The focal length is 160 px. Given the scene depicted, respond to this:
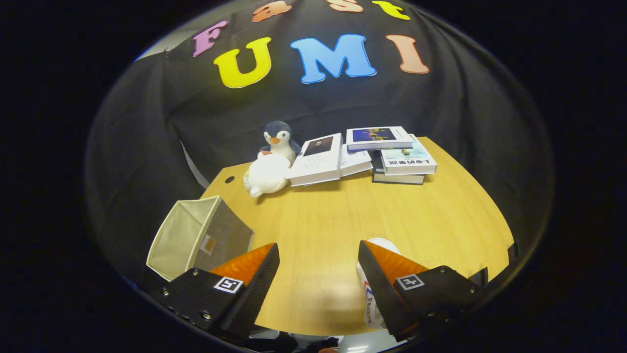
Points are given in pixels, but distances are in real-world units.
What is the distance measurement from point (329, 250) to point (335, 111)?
66.2 cm

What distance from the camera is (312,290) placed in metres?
0.257

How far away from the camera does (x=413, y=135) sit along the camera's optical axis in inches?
21.27

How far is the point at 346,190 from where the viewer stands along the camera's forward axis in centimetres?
46.9

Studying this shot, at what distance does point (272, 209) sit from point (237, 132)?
58.6 cm

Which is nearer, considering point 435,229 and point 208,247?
point 208,247

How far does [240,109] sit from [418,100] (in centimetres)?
89.4

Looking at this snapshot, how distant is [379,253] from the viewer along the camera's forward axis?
0.374ft

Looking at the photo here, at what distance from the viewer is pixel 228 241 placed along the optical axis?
0.983 ft

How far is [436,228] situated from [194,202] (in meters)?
0.602

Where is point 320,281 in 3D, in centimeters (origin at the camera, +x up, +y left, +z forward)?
(-23.2, -0.4, 27.1)

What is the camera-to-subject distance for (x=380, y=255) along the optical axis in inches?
4.36

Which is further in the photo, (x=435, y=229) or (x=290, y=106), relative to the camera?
(x=290, y=106)

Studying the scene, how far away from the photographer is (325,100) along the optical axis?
650 millimetres

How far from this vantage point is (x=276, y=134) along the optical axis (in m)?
0.530

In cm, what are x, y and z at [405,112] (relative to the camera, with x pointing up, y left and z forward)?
(39.3, -42.8, 62.9)

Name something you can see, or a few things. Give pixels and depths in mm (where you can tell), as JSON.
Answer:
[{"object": "white plush", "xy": [267, 174], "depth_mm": 490}, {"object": "wooden table", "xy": [333, 215], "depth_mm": 406}, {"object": "penguin plush", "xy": [277, 138], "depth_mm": 536}, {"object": "white book", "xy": [317, 160], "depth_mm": 504}, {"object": "fabric storage box", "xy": [193, 237]}]

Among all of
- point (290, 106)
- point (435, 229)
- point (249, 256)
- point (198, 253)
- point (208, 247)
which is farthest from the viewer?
point (290, 106)
